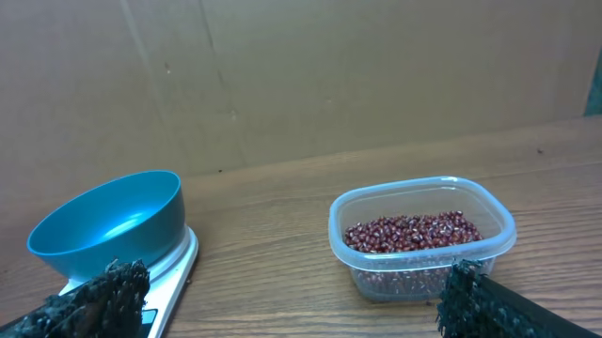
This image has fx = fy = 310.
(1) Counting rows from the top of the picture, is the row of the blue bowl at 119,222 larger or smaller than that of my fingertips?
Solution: The row number is smaller for the blue bowl at 119,222.
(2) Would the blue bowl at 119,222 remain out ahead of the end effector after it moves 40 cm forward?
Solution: nope
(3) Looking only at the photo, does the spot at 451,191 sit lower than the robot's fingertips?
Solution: Nope.
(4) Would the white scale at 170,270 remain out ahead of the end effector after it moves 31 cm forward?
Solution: nope
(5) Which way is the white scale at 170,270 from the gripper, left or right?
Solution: It's left for the white scale at 170,270.
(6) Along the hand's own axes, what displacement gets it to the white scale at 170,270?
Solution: You'd move 15.1 cm left, 18.7 cm down and 20.1 cm forward.
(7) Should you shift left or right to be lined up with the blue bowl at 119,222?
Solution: I'd say left.
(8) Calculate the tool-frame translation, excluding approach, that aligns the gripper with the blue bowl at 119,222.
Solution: To line the gripper up with the blue bowl at 119,222 in its own frame, it should move 25.4 cm left and 17.7 cm down.
